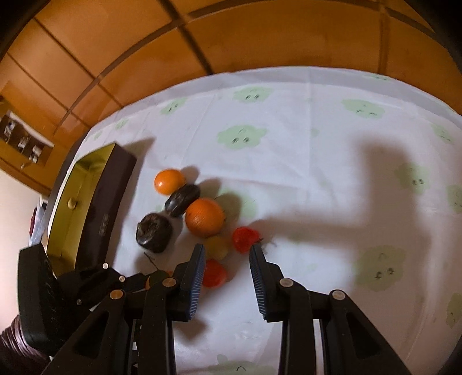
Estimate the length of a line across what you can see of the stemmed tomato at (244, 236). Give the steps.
Actual size ~ 2.4 cm
Edges: (234, 247), (253, 229)
Size in the image = sqrt((253 - 234)**2 + (247 - 229)**2) = 26 px
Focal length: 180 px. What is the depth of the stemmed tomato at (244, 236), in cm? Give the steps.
Distance from the camera = focal length * actual size / size in the image = 180 * 2.4 / 26 = 16.6 cm
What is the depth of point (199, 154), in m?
0.237
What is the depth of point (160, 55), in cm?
29.5
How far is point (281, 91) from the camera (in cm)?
23.3
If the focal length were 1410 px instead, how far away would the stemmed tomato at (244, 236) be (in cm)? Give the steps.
Distance from the camera = focal length * actual size / size in the image = 1410 * 2.4 / 26 = 130.2 cm
